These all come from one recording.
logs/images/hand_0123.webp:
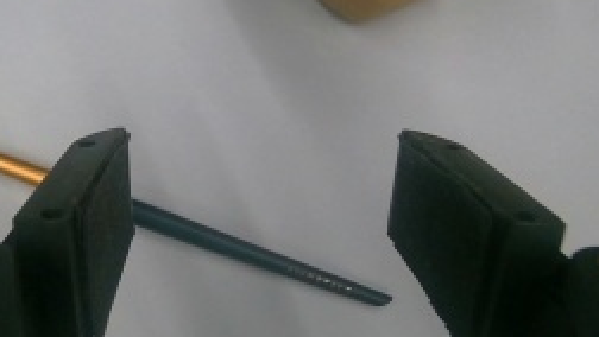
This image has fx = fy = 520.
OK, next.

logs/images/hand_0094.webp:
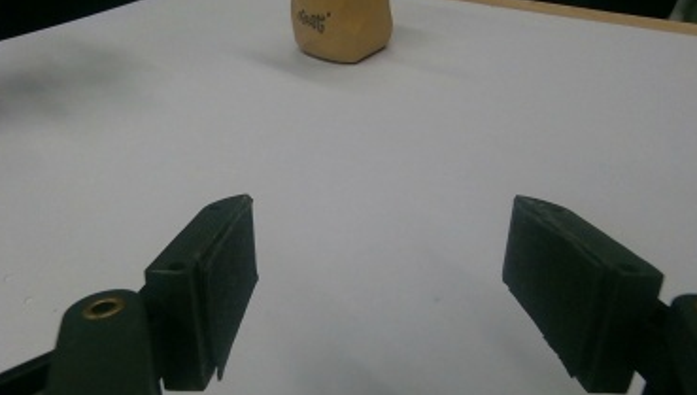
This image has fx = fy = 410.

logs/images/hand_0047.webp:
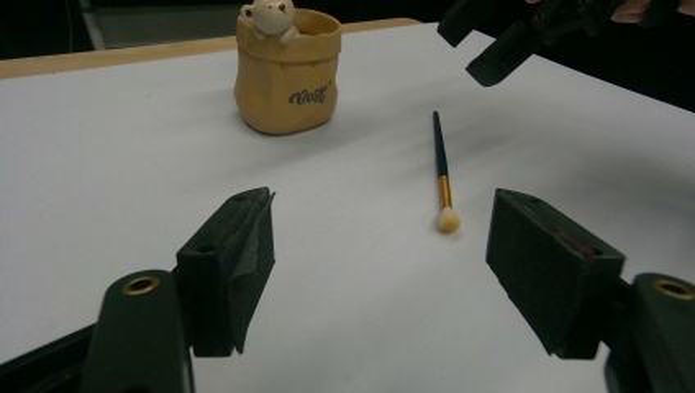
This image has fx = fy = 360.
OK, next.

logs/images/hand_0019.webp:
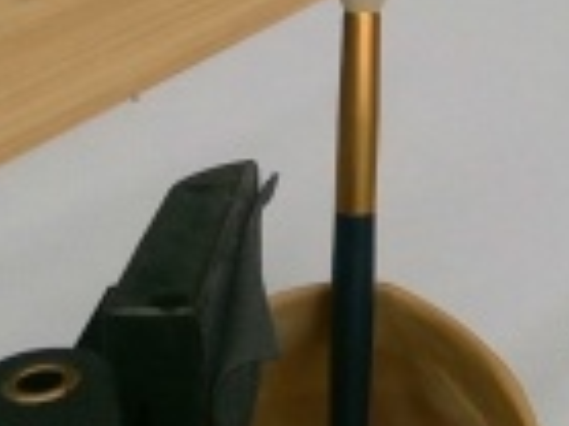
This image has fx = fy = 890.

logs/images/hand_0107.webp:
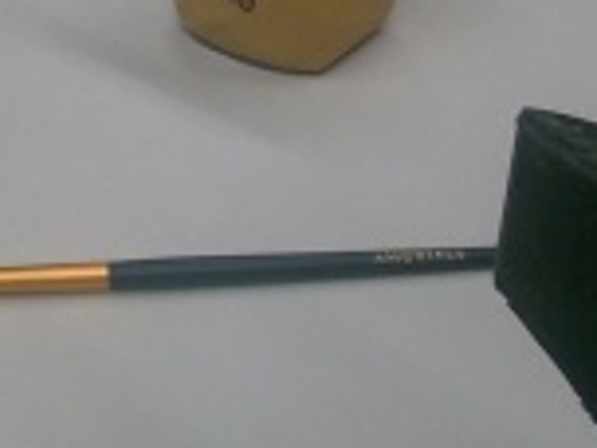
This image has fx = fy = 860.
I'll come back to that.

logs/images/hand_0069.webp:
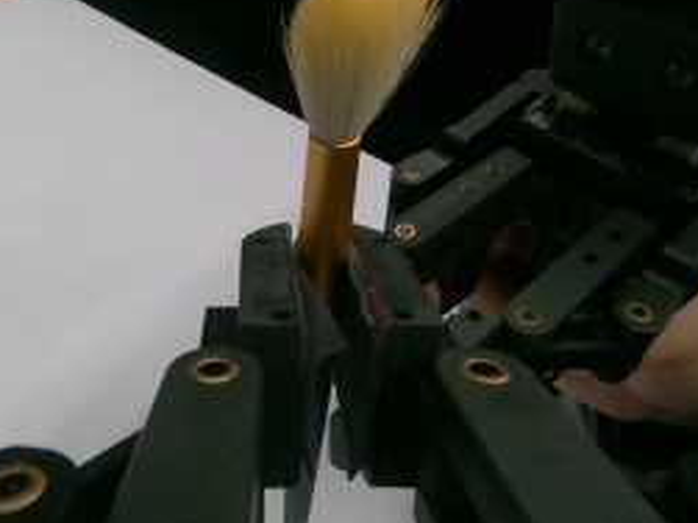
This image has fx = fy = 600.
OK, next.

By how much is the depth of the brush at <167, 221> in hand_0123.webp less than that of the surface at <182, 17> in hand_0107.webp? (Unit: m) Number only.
0.152
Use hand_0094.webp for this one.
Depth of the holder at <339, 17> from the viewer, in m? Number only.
0.305
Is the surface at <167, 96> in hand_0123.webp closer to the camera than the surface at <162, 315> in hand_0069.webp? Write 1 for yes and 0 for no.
1
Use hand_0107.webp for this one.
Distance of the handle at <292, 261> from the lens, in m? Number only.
0.233
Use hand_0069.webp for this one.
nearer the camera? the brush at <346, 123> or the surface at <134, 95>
brush at <346, 123>
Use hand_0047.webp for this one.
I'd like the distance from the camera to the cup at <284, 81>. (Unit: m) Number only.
0.256
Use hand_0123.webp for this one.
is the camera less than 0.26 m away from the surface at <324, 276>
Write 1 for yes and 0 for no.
1
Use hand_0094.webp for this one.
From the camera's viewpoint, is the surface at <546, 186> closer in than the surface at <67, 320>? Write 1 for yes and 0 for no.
0
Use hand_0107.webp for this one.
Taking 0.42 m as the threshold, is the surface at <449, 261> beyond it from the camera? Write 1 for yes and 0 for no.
0
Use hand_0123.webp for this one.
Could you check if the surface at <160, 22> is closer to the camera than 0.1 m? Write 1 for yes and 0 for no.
0
